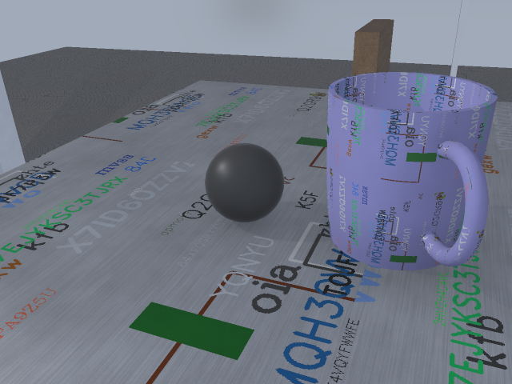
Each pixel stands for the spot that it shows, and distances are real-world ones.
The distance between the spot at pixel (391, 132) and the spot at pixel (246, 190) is 0.10 m.
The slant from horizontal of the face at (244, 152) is 17 degrees.
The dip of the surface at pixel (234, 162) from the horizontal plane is 37 degrees.
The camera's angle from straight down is 63 degrees.
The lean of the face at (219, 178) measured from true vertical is 27 degrees.
